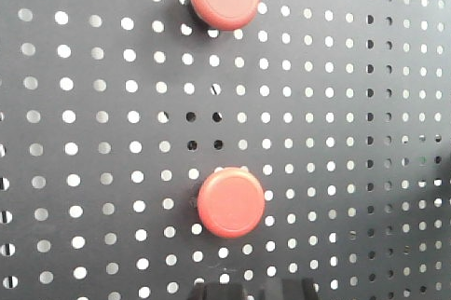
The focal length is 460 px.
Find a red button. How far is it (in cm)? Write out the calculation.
Pixel: (230, 201)
Endpoints: (231, 168), (231, 237)
Size in pixels = 237 - 168 = 69 px
Real size: about 3.9 cm
Distance from the camera = focal length * real size / size in pixels = 460 * 3.9 / 69 = 26.0 cm
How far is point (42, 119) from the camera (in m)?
0.227
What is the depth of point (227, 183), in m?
0.250
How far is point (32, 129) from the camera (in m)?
0.225
